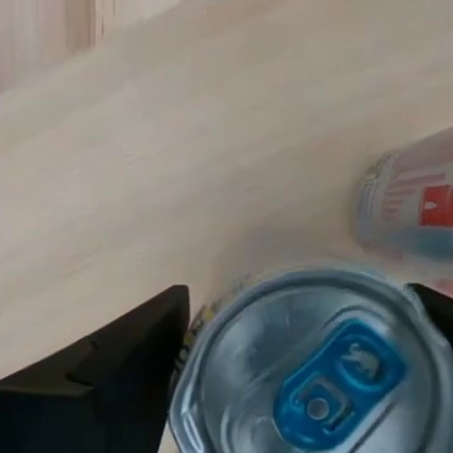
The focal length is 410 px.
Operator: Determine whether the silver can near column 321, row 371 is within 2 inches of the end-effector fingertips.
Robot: Yes.
